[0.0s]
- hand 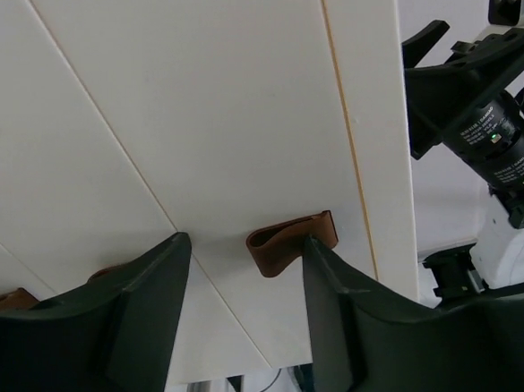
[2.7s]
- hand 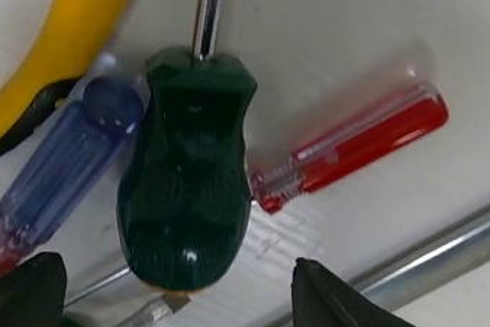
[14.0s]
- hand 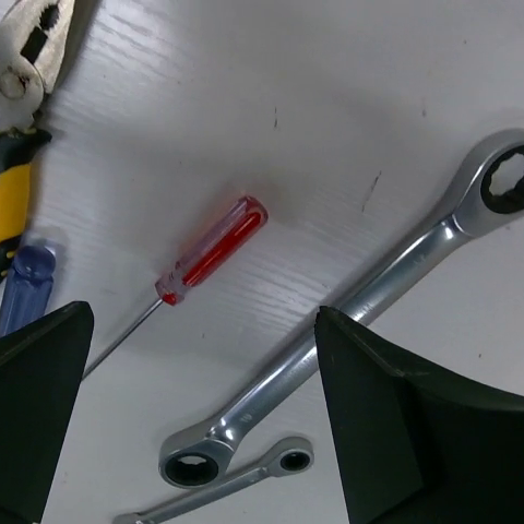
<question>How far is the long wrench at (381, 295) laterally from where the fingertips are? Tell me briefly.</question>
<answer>My estimate is 3.0 inches to the right.</answer>
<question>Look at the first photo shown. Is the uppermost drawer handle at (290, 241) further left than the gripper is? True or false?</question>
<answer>false</answer>
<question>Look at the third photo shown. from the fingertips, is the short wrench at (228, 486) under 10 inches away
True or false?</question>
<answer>true</answer>
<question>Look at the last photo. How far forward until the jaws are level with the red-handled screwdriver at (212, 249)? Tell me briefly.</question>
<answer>It's 1.0 inches.</answer>
